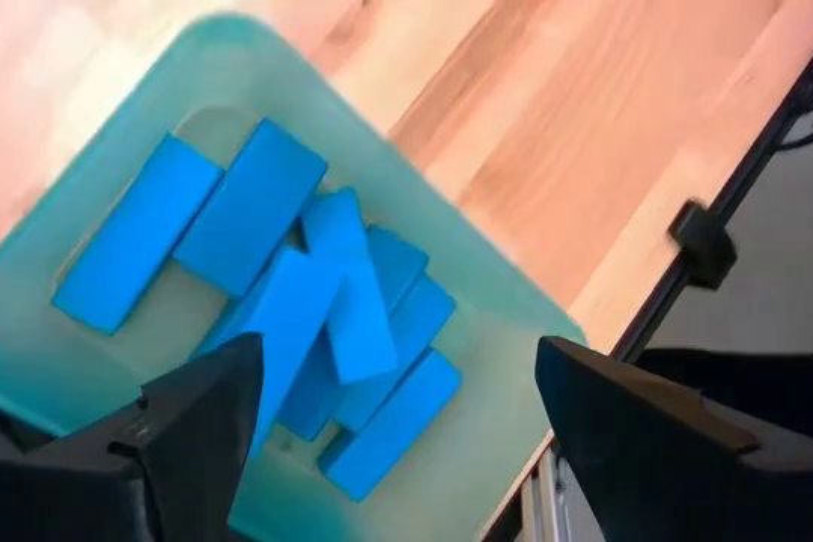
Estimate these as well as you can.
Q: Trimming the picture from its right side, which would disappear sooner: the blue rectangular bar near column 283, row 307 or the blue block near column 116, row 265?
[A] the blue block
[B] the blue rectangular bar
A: [B] the blue rectangular bar
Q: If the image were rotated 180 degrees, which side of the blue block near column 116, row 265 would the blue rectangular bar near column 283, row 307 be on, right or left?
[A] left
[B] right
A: [A] left
